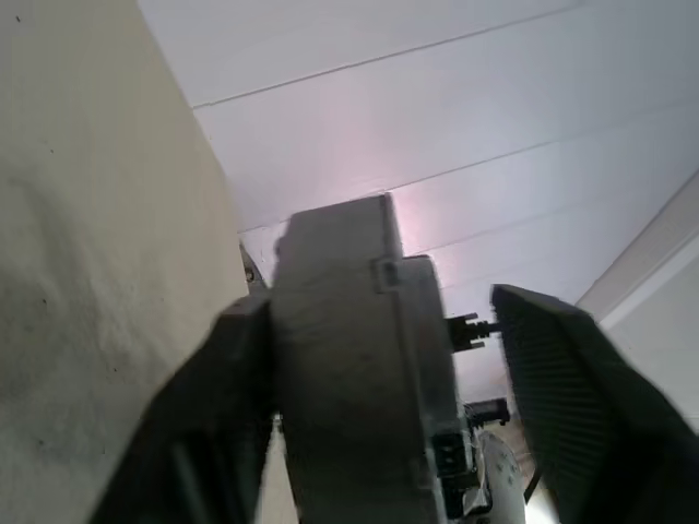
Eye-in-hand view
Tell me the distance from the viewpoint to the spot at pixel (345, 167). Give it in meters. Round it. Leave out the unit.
0.91

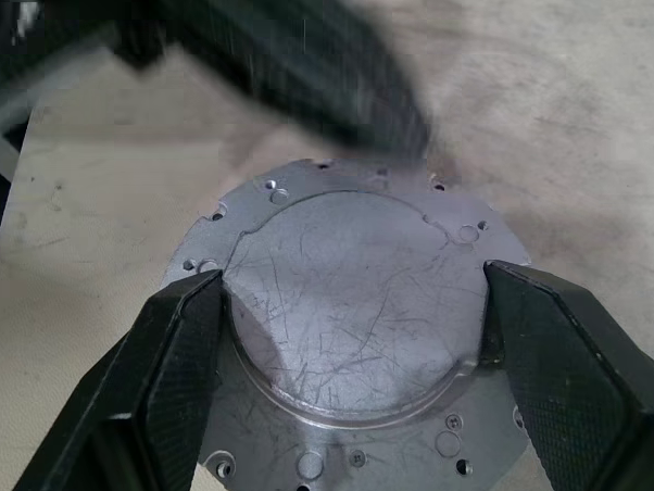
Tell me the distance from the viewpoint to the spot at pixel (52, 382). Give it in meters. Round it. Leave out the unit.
0.13

